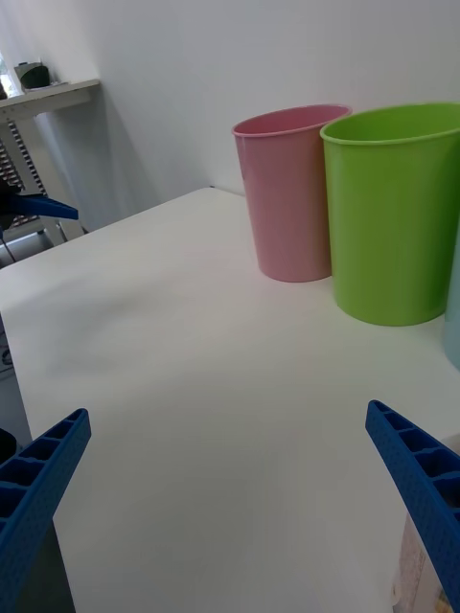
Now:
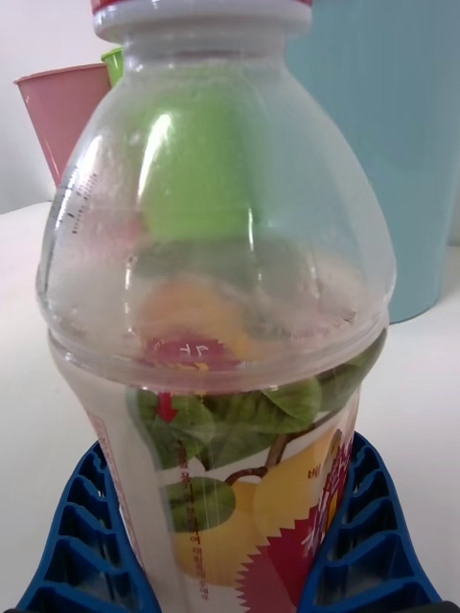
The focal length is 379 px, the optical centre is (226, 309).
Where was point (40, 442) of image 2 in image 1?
[268, 448]
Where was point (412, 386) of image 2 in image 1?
out of view
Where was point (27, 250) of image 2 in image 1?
[207, 247]
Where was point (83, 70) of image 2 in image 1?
[299, 130]
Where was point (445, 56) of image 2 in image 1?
out of view
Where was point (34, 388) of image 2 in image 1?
[251, 399]
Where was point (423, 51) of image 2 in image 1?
out of view
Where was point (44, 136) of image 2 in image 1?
[252, 176]
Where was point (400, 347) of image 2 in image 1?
out of view
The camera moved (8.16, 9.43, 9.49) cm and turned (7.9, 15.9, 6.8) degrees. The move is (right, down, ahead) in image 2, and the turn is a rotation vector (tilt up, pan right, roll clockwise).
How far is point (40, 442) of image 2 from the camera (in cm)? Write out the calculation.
Match in image 1: (268, 448)
Lens distortion: small
With the camera's turn undone = (268, 448) rotated by (-7.9, -15.9, -6.8) degrees = (182, 511)
Disparity in x = 182 − 40 = 142 px
Pixels from centre = 182 − 226 = -44 px
Depth = (focal length × move right − pixels from centre × move ahead) / disparity = (379 × 8.16 − (-44) × 9.49) / 142 = (3092.64 − (-417.56)) / 142 = 3510.2 / 142 = 24.7 cm
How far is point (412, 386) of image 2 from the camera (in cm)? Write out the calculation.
Match in image 1: out of view, so can't triangulate
Depth ≈ 23.9 cm
